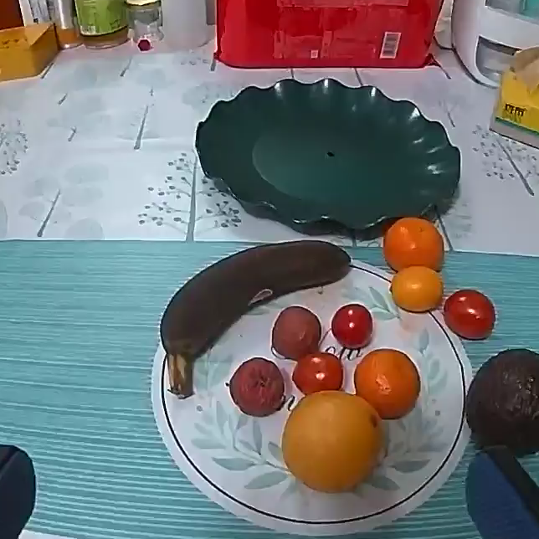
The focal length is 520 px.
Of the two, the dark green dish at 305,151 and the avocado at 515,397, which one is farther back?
the dark green dish
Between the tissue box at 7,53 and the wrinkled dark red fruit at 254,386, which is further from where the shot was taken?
the tissue box
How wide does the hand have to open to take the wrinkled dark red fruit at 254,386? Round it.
3 centimeters
